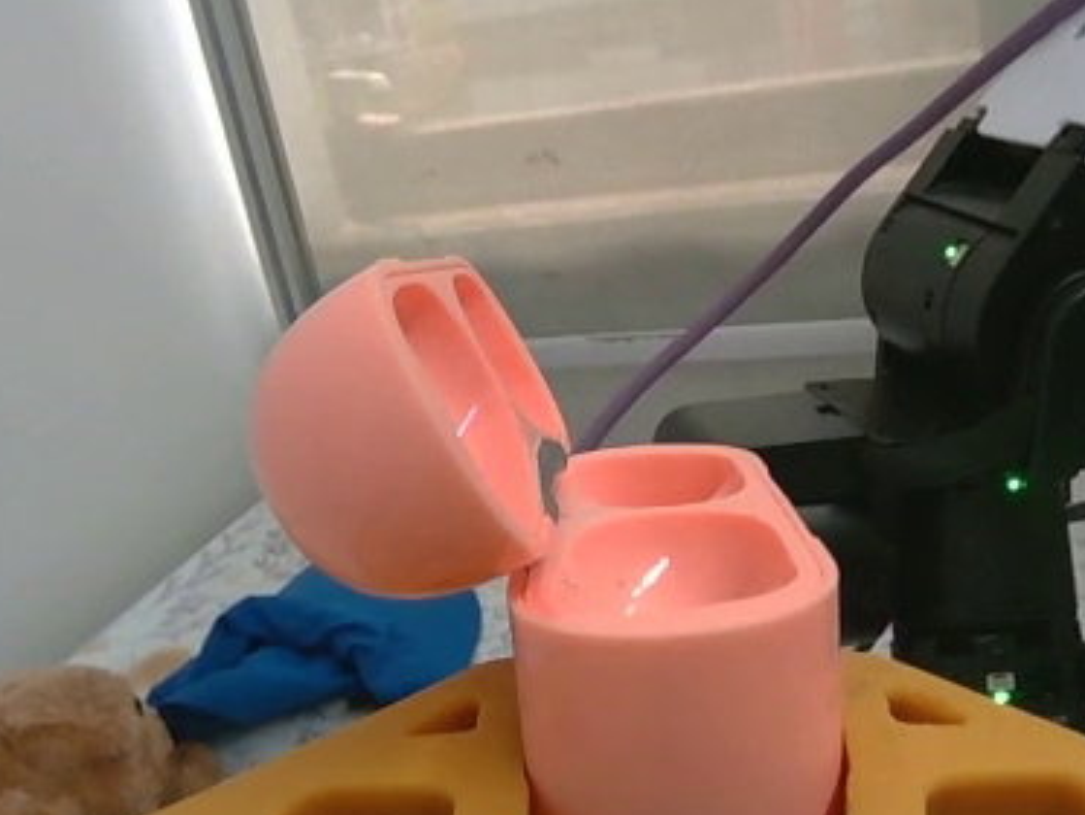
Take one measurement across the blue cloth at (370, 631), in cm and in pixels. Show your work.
True size: about 16.6 cm
Edges: (173, 673), (478, 609)
Apparent size = sqrt((478 - 173)^2 + (673 - 609)^2) = 312 px
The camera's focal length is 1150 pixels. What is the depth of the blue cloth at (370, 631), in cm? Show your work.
Depth = focal length * true size / apparent size = 1150 * 16.6 / 312 = 61.2 cm
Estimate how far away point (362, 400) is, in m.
0.067
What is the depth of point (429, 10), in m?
0.896
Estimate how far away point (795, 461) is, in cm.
30.0
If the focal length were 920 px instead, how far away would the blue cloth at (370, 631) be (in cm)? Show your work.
Depth = focal length * true size / apparent size = 920 * 16.6 / 312 = 48.9 cm
